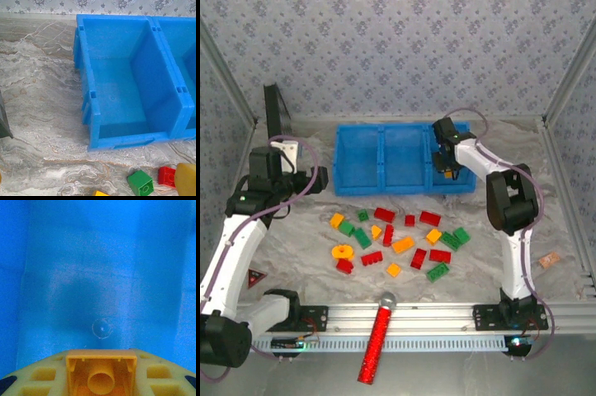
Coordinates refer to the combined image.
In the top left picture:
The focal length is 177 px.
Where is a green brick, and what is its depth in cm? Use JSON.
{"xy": [140, 184], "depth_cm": 29.2}
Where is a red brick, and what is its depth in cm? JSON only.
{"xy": [167, 176], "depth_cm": 31.2}
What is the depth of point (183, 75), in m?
0.441
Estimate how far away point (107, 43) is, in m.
0.383
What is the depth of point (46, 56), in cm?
41.4
